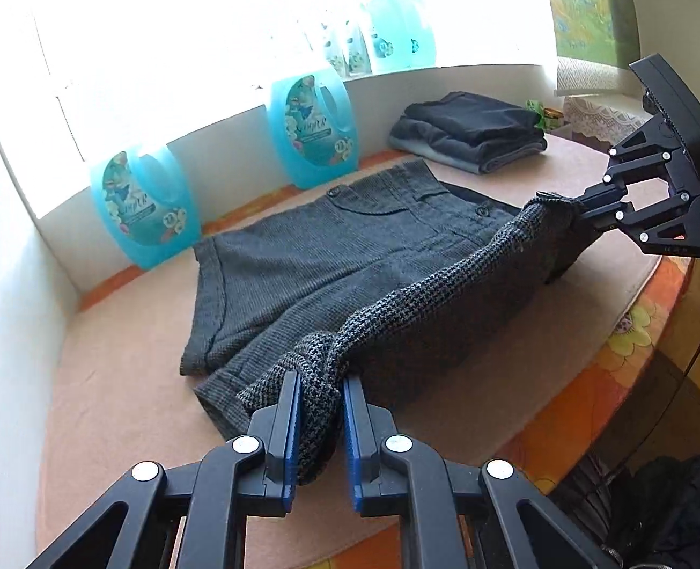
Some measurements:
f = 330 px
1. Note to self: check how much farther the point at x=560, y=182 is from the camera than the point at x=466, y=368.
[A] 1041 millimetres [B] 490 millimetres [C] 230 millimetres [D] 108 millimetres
C
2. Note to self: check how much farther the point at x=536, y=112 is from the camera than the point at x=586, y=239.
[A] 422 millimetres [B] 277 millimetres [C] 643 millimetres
B
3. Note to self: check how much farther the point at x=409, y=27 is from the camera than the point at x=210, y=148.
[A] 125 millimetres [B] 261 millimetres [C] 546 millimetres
A
